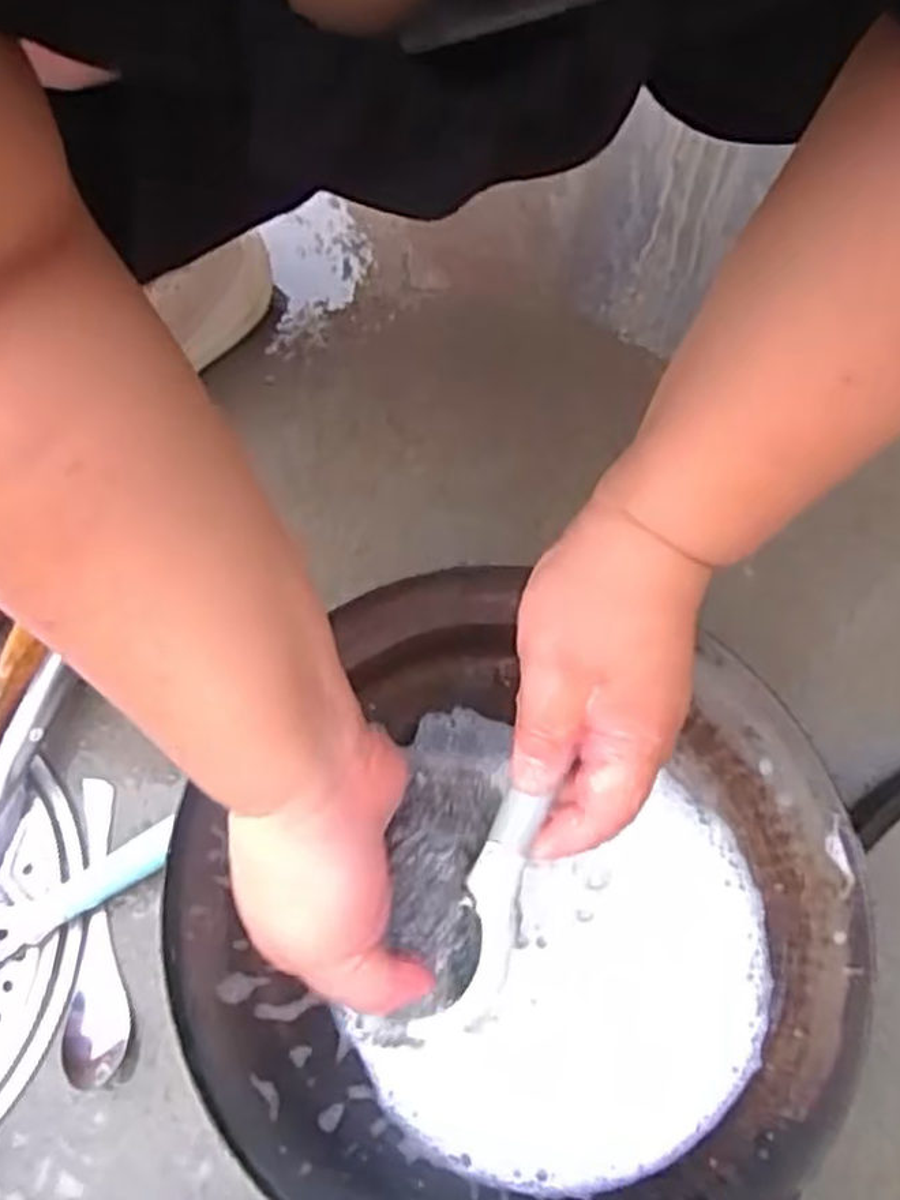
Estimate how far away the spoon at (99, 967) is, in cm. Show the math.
Edges: (97, 779), (95, 1089)
Real span across the line of sight: about 16.7 cm
Apparent span = sqrt((97 - 95)^2 + (1089 - 779)^2) = 310 px
Focal length: about 930 px
Distance = focal length * real span / apparent span = 930 * 16.7 / 310 = 50.1 cm
